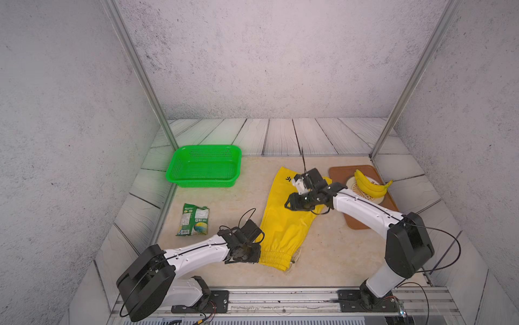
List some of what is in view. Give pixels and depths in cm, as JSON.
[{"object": "green snack packet", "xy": [195, 220], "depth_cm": 93.6}, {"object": "aluminium front rail", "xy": [270, 307], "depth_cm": 73.5}, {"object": "green plastic basket", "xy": [189, 166], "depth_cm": 118.0}]
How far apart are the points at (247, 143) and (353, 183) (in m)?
0.628
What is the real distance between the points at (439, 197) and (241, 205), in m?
0.836
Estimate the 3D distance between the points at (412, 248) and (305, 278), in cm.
46.4
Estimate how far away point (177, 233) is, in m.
0.910
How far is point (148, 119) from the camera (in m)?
0.964
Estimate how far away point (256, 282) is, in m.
0.798
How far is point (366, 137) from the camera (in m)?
1.174
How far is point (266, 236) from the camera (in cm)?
88.0
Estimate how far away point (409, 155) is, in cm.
96.5
